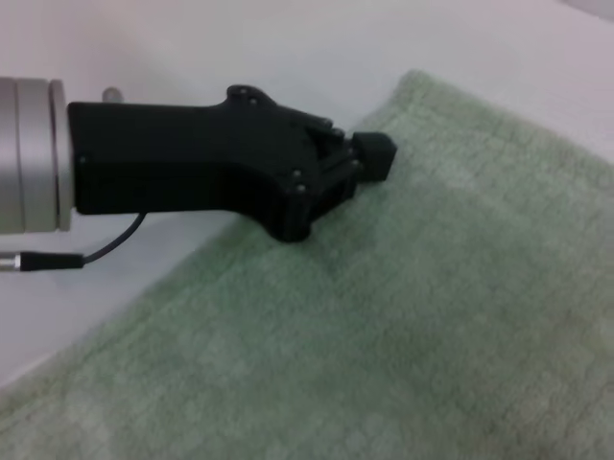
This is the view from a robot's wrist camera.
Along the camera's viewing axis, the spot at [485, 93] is 31.5 cm out.
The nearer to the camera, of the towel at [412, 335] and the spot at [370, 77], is the towel at [412, 335].
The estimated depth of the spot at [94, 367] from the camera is 25.5 cm.
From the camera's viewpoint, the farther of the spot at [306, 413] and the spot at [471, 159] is the spot at [471, 159].
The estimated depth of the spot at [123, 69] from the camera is 38.5 cm.
